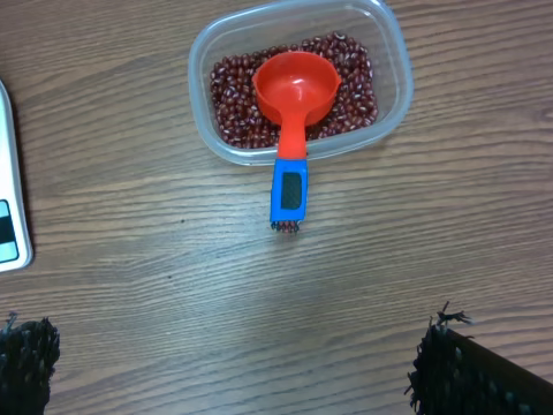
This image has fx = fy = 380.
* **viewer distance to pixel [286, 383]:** 0.321 m.
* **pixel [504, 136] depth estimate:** 0.348 m.
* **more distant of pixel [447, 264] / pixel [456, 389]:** Pixel [447, 264].
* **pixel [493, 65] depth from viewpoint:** 0.356 m.
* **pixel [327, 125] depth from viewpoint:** 0.316 m.
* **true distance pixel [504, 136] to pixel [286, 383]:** 0.288 m.
